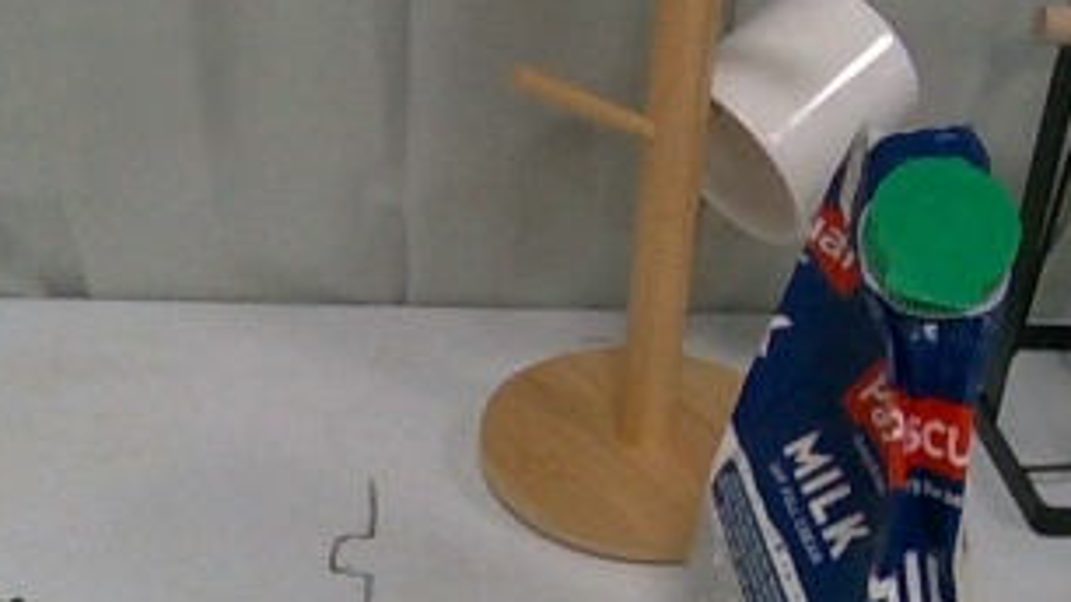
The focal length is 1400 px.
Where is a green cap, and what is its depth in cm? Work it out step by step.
Position in the image: (943, 222)
Edge pixels: (870, 211), (1012, 258)
Span in the image = √((1012 - 870)² + (258 - 211)²) = 150 px
True span ≈ 2.9 cm
Distance = focal length × true span / span in the image = 1400 × 2.9 / 150 = 27.1 cm
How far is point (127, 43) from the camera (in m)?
0.55
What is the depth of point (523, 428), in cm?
54.2
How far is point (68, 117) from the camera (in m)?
0.57
